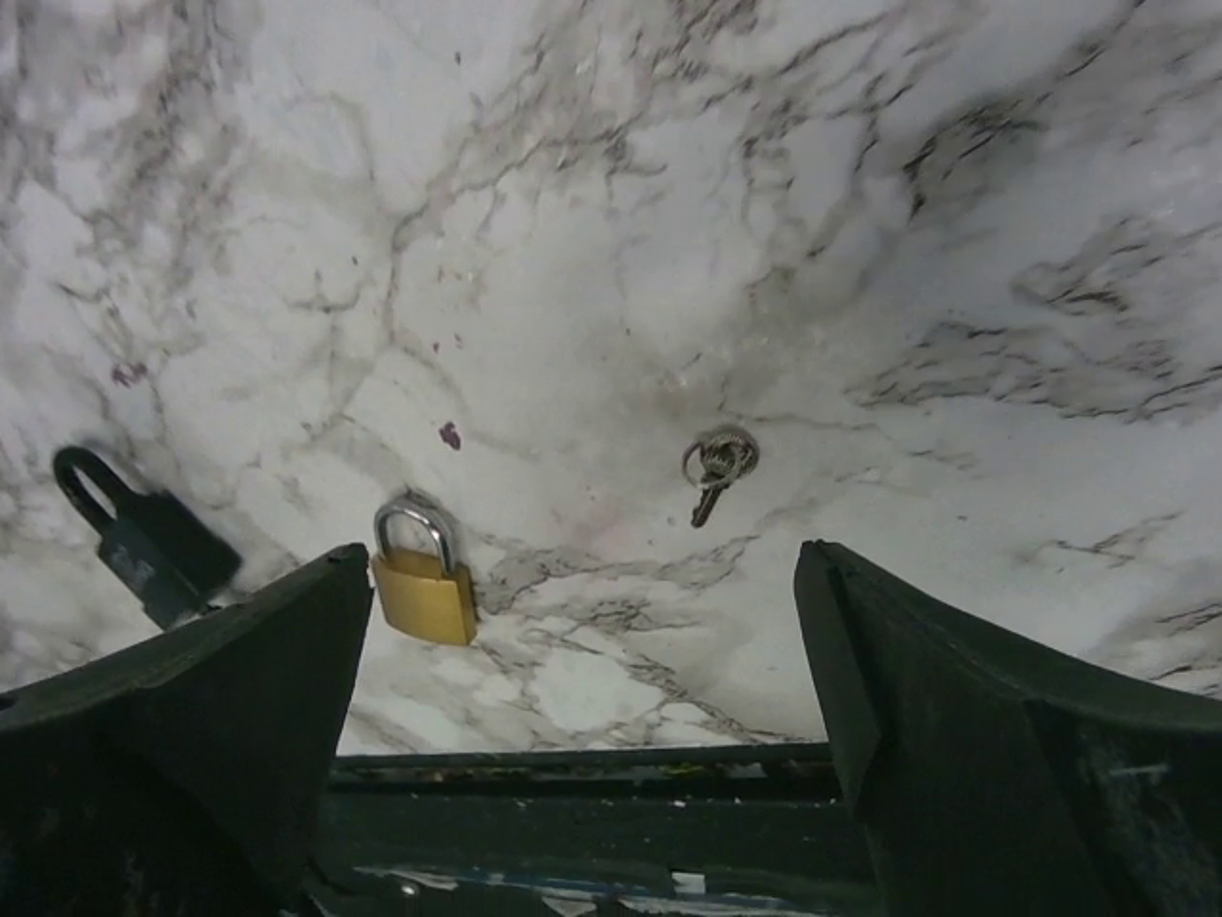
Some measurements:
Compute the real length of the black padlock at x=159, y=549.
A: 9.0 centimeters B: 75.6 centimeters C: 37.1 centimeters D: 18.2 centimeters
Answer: A: 9.0 centimeters
